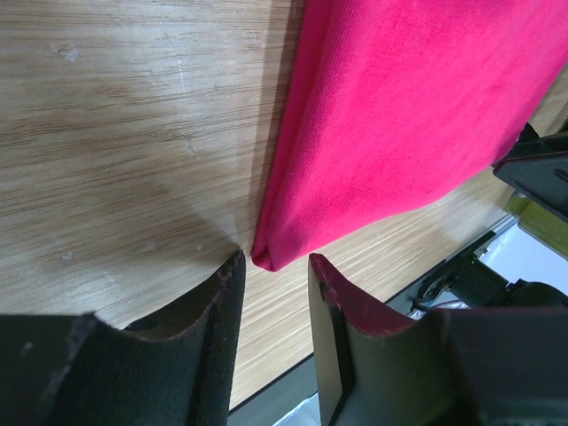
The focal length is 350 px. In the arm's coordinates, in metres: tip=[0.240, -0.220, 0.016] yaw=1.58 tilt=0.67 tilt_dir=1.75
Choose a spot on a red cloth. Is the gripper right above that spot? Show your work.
Red cloth: at (413, 92)
Where the gripper would land: (274, 255)
Gap right in the image ≈ 0.072 m
Gap up in the image ≈ 0.053 m
Image right, in the arm's axes = (cos(yaw), sin(yaw)) = (cos(1.58), sin(1.58)) = (-0.009, 1.000)
Image up, in the arm's axes = (-sin(yaw), cos(yaw)) = (-1.000, -0.009)
Move = gap right · image right + gap up · image up = 0.072 · (-0.009, 1.000) + 0.053 · (-1.000, -0.009) = (-0.054, 0.072) m
Target = tip + move = (0.240, -0.220) + (-0.054, 0.072) = (0.186, -0.148) m
Distance to move = √((-0.054)² + 0.072²) = 0.090 m
Lined up (within 0.02 m)? 0.090 ≥ 0.02, so no
